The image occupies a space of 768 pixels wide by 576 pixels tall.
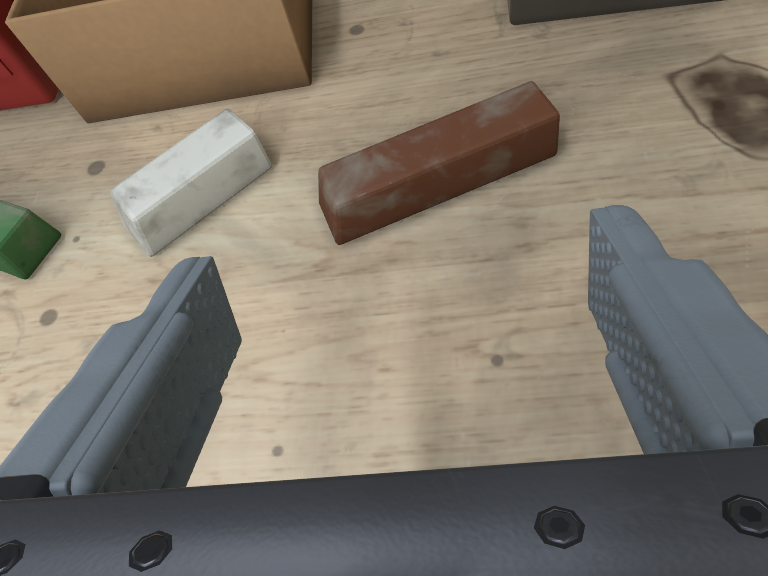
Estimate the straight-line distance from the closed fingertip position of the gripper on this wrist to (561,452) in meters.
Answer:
0.168

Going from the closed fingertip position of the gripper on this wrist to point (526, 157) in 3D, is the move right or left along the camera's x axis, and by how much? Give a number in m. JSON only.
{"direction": "right", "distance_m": 0.082}

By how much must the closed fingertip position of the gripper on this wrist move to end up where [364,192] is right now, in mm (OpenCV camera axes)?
(-16, -52, 178)

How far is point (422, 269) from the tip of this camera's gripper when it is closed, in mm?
187

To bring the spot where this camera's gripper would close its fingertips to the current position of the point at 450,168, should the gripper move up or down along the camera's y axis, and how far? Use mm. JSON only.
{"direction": "up", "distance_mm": 67}

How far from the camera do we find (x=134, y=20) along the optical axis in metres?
0.379

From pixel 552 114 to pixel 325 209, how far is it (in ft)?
0.474

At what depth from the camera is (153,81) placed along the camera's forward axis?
0.421 metres

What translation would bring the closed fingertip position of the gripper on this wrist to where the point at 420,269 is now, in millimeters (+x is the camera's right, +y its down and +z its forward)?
(17, -9, 186)

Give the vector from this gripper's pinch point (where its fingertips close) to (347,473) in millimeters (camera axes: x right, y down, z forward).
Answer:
(-23, 94, 135)

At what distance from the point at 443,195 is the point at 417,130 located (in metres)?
0.042

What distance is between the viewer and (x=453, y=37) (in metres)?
0.434

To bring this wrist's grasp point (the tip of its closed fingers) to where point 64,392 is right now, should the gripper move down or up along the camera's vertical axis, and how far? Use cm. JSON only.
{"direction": "down", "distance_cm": 2.2}

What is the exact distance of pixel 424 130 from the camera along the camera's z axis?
0.347m

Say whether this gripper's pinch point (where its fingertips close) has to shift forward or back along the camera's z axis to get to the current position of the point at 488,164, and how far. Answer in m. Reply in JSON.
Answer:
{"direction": "forward", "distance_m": 0.194}

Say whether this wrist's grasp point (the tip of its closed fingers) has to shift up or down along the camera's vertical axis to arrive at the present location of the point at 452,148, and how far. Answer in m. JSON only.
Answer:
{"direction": "up", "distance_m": 0.078}

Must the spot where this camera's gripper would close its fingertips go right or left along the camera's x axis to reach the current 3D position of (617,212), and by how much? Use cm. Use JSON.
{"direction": "right", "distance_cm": 4.9}

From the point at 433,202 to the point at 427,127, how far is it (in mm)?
44

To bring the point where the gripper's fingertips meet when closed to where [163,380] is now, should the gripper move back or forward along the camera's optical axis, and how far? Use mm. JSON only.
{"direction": "back", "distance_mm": 33}

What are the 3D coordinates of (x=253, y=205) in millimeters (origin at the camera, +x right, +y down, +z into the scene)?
(-86, -54, 385)
